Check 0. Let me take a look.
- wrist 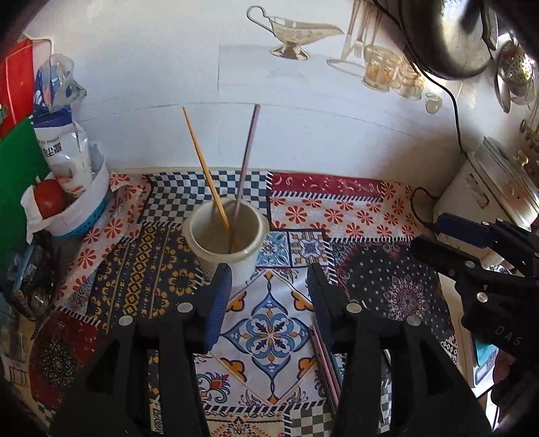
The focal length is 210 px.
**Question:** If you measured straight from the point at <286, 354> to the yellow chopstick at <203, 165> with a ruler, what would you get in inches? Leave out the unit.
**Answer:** 10.3

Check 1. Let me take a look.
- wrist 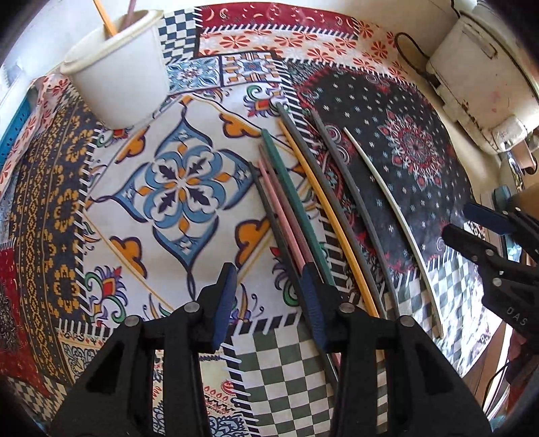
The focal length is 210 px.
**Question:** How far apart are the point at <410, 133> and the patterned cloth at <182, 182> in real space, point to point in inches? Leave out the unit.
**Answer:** 10.0

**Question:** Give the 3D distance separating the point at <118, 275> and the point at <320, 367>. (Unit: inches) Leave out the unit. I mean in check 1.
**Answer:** 6.4

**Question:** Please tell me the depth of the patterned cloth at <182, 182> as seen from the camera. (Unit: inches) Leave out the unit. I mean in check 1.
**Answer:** 5.6

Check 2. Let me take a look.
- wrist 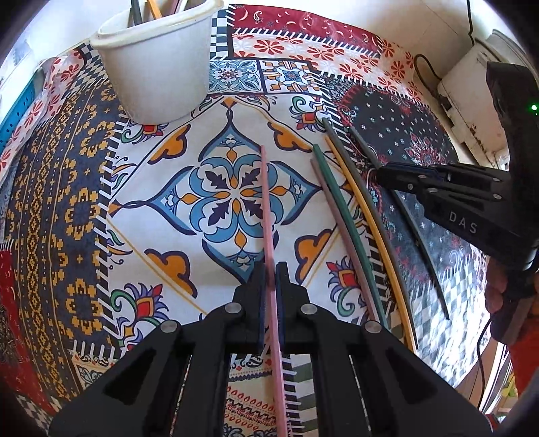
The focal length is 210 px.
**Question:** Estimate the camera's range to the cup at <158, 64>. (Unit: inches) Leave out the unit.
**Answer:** 3.5

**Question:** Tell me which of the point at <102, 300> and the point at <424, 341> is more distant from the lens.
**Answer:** point at <424, 341>

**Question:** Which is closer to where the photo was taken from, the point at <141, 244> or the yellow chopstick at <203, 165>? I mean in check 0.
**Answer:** yellow chopstick at <203, 165>

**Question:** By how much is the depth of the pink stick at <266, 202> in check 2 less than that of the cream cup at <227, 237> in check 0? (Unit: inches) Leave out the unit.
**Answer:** 4.8

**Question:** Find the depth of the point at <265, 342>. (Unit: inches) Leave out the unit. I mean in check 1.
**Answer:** 4.8

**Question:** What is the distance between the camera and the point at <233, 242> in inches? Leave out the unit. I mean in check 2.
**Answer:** 5.2

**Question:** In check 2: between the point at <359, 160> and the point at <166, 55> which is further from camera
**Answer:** point at <359, 160>

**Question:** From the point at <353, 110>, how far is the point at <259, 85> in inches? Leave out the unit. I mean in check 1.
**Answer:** 4.0

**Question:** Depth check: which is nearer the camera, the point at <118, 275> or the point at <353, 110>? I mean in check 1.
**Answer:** point at <118, 275>

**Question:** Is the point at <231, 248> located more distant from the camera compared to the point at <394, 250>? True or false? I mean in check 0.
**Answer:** false

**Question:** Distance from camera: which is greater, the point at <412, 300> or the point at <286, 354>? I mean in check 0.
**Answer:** point at <412, 300>

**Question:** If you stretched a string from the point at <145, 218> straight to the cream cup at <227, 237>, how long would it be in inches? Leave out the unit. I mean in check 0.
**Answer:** 7.5

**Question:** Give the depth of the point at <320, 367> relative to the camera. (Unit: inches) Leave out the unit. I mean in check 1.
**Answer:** 4.7

